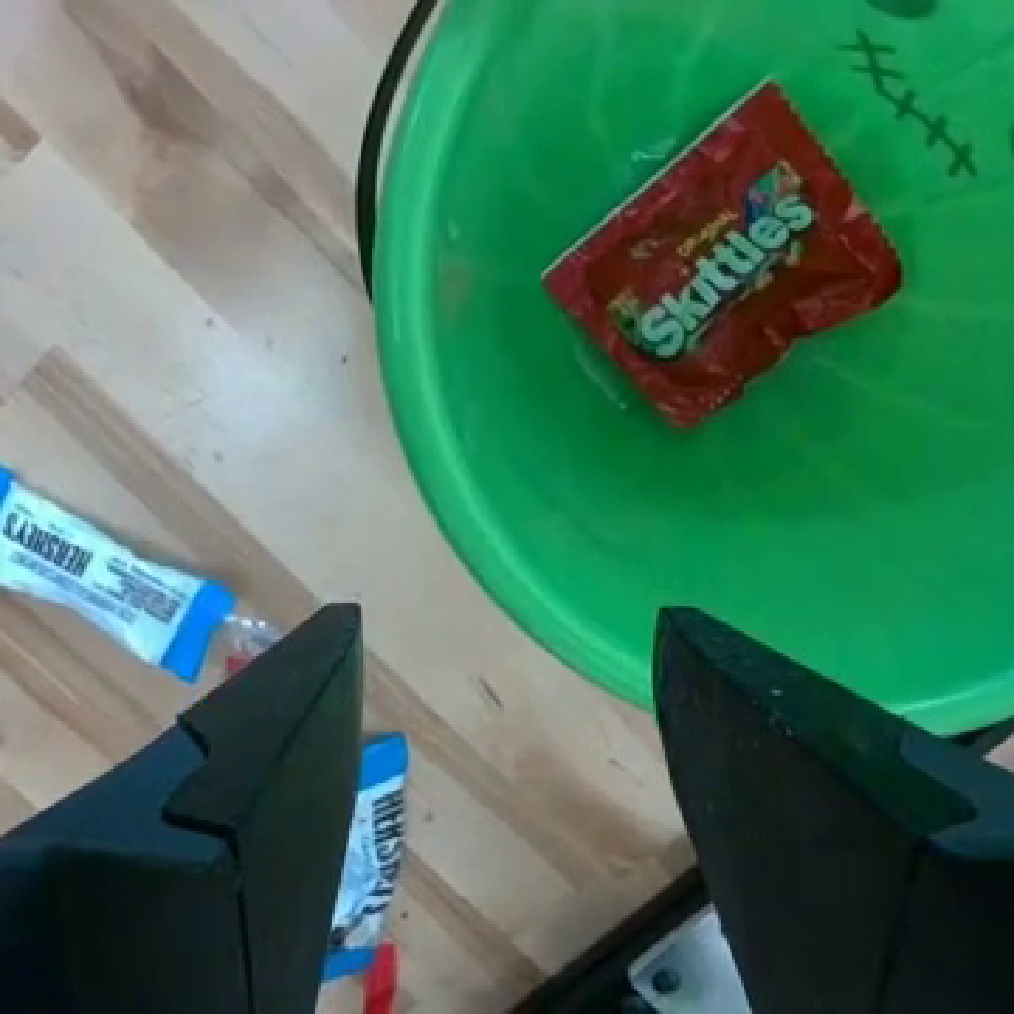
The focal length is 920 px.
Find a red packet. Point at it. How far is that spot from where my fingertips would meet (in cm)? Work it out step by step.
Where the fingertips would meet: at (535, 660), depth ≈ 10.9 cm
Red packet: at (736, 263), depth ≈ 26.4 cm
Ahead = object depth - fingertip depth = 26.4 - 10.9 = 15.5 cm
Right of the fingertips ≈ 7.3 cm
Down from the fingertips ≈ -8.7 cm
Distance = √(ahead² + right² + down²) = √(15.5² + 7.3² + (-8.7)²) = 19.2 cm
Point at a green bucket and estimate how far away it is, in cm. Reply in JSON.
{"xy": [973, 511], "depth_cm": 21.1}
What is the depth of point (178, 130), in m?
0.276
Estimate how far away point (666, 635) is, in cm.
10.4
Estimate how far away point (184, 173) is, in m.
0.278
